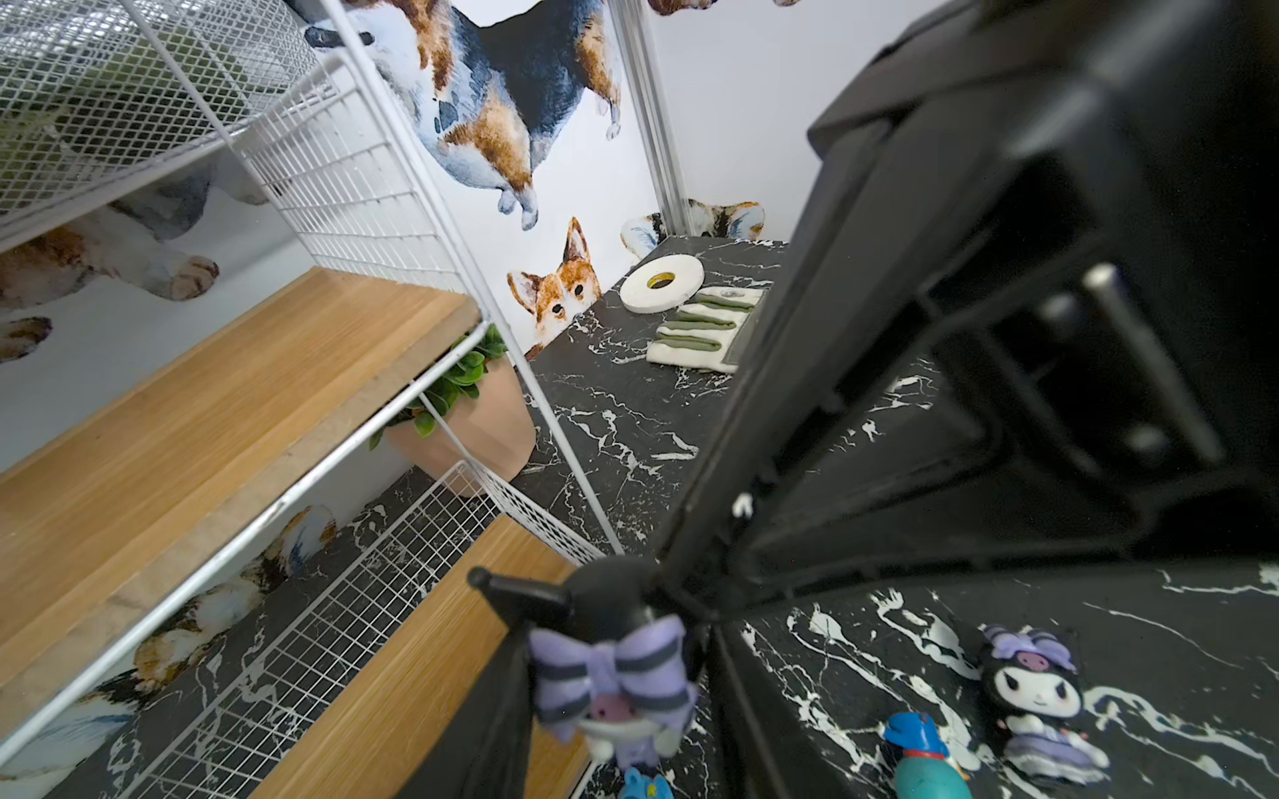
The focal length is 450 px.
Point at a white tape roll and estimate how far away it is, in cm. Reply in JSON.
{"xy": [663, 281], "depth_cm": 64.5}
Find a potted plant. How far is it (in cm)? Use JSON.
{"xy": [477, 395], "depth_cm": 36.8}
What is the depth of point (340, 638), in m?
0.387
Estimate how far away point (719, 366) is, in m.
0.473
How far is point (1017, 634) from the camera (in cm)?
22.3
